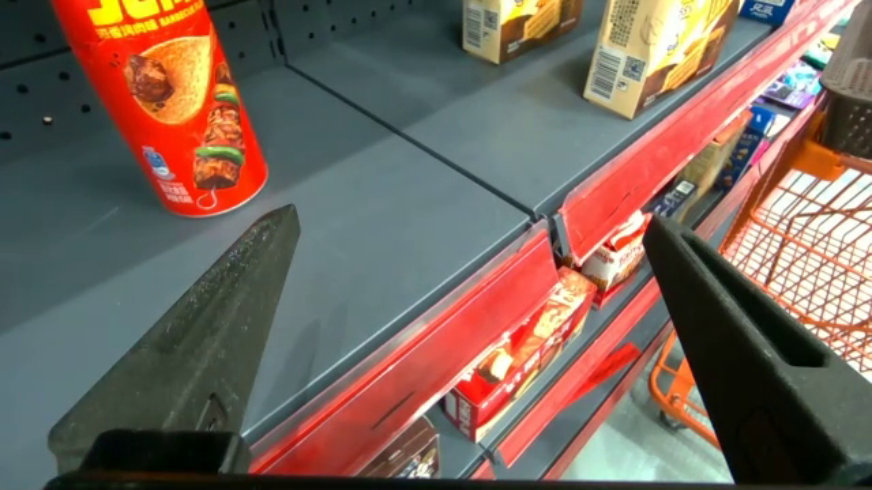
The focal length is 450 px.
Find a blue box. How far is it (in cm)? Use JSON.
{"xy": [760, 121], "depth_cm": 75.6}
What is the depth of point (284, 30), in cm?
37.1
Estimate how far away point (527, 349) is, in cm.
53.4
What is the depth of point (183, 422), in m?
0.071
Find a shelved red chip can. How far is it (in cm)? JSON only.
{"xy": [143, 41], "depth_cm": 20.2}
